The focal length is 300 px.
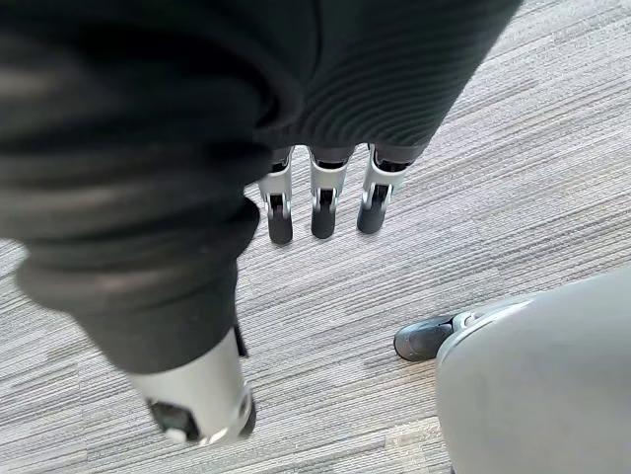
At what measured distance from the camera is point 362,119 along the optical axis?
0.079 meters

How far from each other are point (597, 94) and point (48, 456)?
1.386 metres

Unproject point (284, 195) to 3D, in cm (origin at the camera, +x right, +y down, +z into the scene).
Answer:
(-1.2, -2.9, 15.9)

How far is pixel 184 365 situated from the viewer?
0.062 meters

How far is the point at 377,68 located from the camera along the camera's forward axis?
61 mm

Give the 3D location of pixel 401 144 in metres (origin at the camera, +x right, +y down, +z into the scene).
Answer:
(0.030, -0.033, 0.095)

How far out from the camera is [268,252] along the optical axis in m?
0.628

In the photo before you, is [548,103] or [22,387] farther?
[22,387]

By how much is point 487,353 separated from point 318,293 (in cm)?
42.7

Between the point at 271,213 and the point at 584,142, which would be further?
the point at 584,142

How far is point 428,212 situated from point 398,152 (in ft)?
1.596

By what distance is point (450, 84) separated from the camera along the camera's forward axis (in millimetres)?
68

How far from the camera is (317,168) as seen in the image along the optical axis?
0.138 metres

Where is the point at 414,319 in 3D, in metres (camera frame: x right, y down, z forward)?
(0.192, 0.126, 0.530)

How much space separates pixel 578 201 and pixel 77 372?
43.33 inches

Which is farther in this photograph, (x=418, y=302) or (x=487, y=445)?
(x=418, y=302)

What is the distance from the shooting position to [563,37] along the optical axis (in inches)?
20.81

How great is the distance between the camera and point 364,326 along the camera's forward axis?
21.73 inches

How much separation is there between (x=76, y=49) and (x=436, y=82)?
65mm

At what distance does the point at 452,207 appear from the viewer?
54.0cm

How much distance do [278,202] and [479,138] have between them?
536 mm

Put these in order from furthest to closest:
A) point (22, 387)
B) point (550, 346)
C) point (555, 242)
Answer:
point (22, 387) > point (555, 242) > point (550, 346)

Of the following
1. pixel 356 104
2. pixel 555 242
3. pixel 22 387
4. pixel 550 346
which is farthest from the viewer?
pixel 22 387
